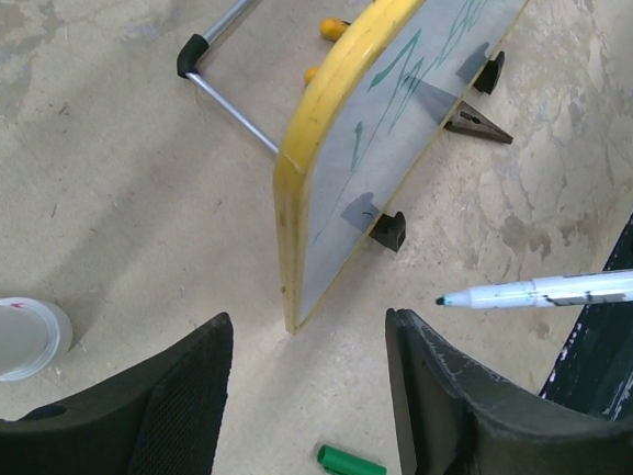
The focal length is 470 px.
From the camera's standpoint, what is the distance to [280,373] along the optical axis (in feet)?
0.898

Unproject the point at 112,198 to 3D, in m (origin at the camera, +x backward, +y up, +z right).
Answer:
(-0.260, 0.021, -0.110)

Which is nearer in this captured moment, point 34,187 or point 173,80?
point 34,187

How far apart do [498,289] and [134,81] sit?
0.751ft

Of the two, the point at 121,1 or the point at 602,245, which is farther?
the point at 602,245

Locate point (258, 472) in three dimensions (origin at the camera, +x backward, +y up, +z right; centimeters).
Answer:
(-26.2, -13.1, -3.2)

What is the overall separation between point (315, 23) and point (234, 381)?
0.233m

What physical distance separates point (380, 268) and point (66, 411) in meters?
0.245

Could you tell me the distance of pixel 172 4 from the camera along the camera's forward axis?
28.6cm

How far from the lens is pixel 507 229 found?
34.1 cm

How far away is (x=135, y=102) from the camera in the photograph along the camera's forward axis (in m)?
0.271

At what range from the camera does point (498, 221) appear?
0.339 meters

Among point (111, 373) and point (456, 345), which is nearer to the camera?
point (111, 373)

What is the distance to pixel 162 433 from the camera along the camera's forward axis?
8.5 centimetres

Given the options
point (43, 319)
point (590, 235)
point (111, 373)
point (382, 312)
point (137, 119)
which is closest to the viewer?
point (43, 319)

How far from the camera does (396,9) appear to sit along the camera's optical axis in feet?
0.254

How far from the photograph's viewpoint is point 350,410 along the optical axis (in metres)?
0.283

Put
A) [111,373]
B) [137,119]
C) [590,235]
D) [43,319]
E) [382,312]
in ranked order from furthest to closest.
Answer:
[590,235] → [382,312] → [137,119] → [111,373] → [43,319]

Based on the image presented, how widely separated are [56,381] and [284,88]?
20.8 centimetres

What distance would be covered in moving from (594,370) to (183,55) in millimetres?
360

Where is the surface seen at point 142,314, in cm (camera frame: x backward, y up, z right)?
(-25.6, -4.1, -9.3)

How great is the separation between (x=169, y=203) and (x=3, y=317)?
0.395ft

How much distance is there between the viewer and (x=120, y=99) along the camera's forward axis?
0.269 m
